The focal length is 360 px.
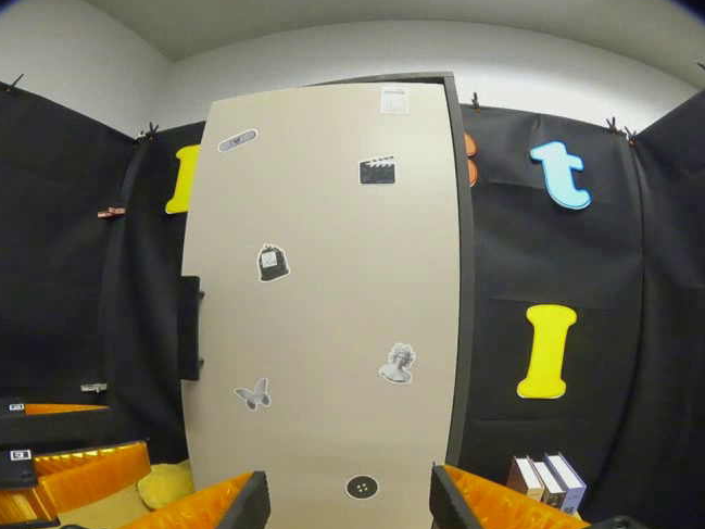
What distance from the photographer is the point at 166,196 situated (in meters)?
1.05

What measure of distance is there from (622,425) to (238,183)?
3.704 feet

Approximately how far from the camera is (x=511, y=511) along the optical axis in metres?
0.08

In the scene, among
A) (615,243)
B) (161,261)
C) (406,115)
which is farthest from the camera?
(161,261)

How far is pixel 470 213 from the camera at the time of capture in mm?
344

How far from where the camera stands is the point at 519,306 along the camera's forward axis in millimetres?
821

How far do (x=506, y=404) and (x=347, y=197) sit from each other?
0.75m

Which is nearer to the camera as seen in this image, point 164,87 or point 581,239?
point 581,239

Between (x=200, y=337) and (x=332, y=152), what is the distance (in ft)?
0.99

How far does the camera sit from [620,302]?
2.483ft

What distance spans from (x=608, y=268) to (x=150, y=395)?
1478 mm

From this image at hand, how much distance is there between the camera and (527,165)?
876mm

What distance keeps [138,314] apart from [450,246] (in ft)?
3.40

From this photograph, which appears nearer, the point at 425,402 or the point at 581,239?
the point at 425,402

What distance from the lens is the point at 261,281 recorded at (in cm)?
39.2

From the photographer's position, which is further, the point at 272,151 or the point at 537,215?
the point at 537,215

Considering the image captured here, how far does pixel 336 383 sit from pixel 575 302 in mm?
753

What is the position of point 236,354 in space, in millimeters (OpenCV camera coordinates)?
(-138, 118, 383)

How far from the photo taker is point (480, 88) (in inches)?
37.91

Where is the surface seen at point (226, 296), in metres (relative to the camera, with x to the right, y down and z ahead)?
(-0.151, 0.040, 0.399)

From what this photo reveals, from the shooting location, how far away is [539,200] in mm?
853

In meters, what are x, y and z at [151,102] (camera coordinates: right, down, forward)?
(-0.906, -0.906, 1.274)

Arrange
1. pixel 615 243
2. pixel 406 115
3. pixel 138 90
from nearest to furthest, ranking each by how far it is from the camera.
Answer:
1. pixel 406 115
2. pixel 615 243
3. pixel 138 90
